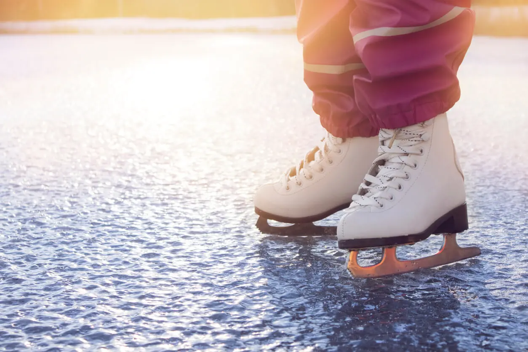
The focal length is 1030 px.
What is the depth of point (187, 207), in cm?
180.8
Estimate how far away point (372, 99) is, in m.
1.496
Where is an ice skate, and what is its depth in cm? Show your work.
Pixel: (409, 201)
Edges: (375, 275), (445, 116)
Apparent size = sqrt((445 - 375)^2 + (275 - 116)^2) = 174 px
Actual size ≈ 25.4 cm
Depth = focal length * actual size / apparent size = 1030 * 25.4 / 174 = 150.4 cm
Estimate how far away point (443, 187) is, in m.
1.511
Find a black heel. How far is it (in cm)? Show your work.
Pixel: (454, 222)
Edges: (436, 233), (467, 210)
Apparent size = sqrt((467 - 436)^2 + (233 - 210)^2) = 39 px
Actual size ≈ 5.7 cm
Depth = focal length * actual size / apparent size = 1030 * 5.7 / 39 = 150.5 cm
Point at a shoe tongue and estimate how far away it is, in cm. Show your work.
Pixel: (386, 166)
Edges: (370, 196), (399, 139)
Apparent size = sqrt((399 - 370)^2 + (196 - 139)^2) = 64 px
Actual size ≈ 9.4 cm
Depth = focal length * actual size / apparent size = 1030 * 9.4 / 64 = 151.3 cm
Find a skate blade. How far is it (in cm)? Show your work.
Pixel: (412, 265)
Edges: (349, 270), (480, 249)
Apparent size = sqrt((480 - 349)^2 + (270 - 249)^2) = 133 px
Actual size ≈ 19.0 cm
Depth = focal length * actual size / apparent size = 1030 * 19.0 / 133 = 147.1 cm
